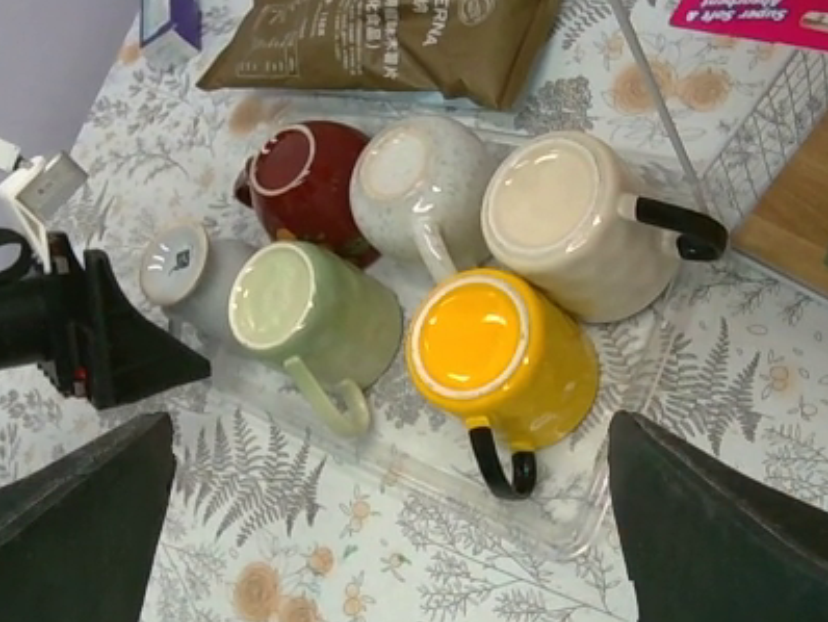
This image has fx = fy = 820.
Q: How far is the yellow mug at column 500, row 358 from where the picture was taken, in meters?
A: 0.423 m
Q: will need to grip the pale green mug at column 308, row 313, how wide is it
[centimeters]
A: 8.0 cm
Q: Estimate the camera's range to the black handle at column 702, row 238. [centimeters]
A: 42.1 cm
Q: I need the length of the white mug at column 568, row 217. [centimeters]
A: 11.6 cm
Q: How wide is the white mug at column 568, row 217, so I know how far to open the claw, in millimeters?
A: 76 mm
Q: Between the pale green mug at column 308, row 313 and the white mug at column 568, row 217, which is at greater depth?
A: The pale green mug
